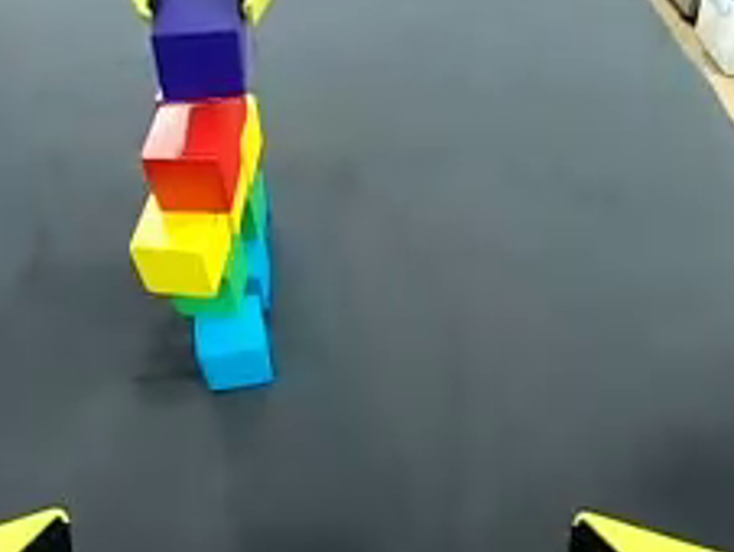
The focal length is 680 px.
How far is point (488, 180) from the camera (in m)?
0.39
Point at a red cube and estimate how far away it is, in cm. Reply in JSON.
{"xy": [196, 138], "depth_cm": 24.9}
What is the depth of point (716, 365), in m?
0.30
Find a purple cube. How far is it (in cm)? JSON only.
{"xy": [202, 40], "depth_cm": 21.7}
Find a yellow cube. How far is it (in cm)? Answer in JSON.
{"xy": [180, 245], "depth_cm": 25.6}
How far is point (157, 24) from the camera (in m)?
0.22
